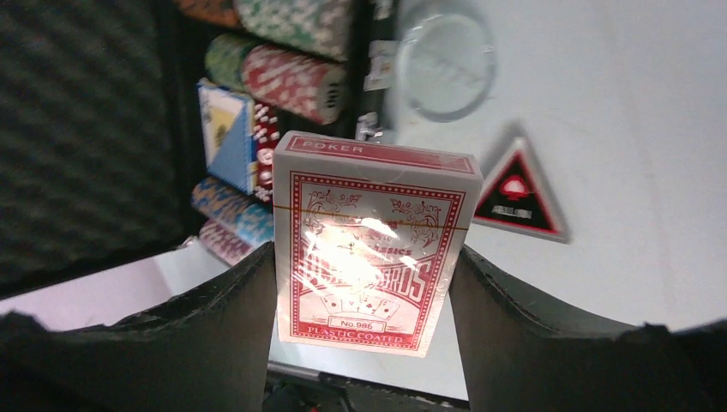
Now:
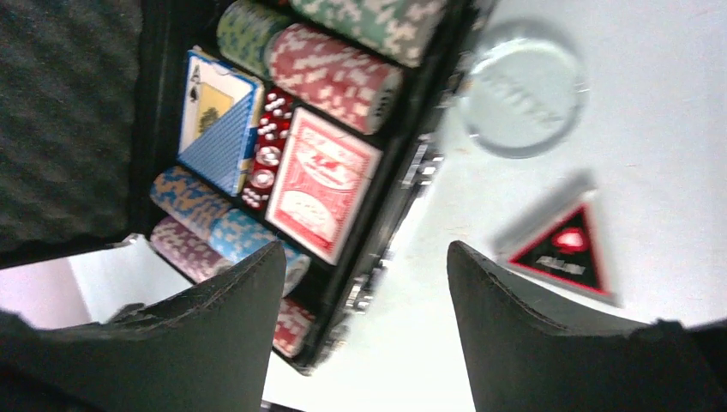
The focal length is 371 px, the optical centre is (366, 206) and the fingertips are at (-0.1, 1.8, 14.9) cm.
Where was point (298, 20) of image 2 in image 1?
[261, 42]
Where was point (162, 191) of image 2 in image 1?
[199, 198]
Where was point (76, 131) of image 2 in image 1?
[133, 161]
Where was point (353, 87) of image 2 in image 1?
[301, 88]
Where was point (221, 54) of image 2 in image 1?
[216, 81]
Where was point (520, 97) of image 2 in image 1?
[445, 67]
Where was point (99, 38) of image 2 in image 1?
[135, 88]
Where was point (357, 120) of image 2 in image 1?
[312, 114]
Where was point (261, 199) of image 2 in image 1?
[269, 193]
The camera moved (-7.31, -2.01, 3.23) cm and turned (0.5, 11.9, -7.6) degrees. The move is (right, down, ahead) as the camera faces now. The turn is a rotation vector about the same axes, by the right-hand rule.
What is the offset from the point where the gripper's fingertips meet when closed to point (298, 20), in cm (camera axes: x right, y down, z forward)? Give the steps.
In image 1: (261, 42)
Lens distortion: small
Without the rotation = (261, 42) rotated by (-0.5, -11.9, 7.6) degrees = (197, 14)
Shift in x = 197 - 298 = -101 px
Pixels from centre = 197 - 366 = -169 px
Depth = (focal length * move right - pixels from centre * move ahead) / shift = (371 * (-7.31) - (-169) * 3.23) / (-101) = (-2712.01 - (-545.87)) / (-101) = -2166.14 / (-101) = 21.4 cm
Right of the camera = (x - centre x) * depth / focal length = (298 - 366) * 21.4 / 371 = -3.9 cm
Down from the camera = (y - centre y) * depth / focal length = (20 - 206) * 21.4 / 371 = -10.7 cm
From the fingertips = (right, down, depth) - fingertips = (-3.9, -10.7, 21.4) - (-0.1, 1.8, 14.9) = (-3.8, -12.5, 6.5) cm
Between the fingers? no
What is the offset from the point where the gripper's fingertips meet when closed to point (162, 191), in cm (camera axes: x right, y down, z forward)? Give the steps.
In image 1: (199, 198)
Lens distortion: small
Without the rotation = (199, 198) rotated by (-0.5, -11.9, 7.6) degrees = (98, 170)
Shift in x = 98 - 162 = -64 px
Pixels from centre = 98 - 366 = -268 px
Depth = (focal length * move right - pixels from centre * move ahead) / shift = (371 * (-7.31) - (-268) * 3.23) / (-64) = (-2712.01 - (-865.64)) / (-64) = -1846.37 / (-64) = 28.8 cm
Right of the camera: about -16.0 cm
Down from the camera: about -1.1 cm
From the fingertips = (right, down, depth) - fingertips = (-16.0, -1.1, 28.8) - (-0.1, 1.8, 14.9) = (-15.9, -2.9, 13.9) cm
Between the fingers? no
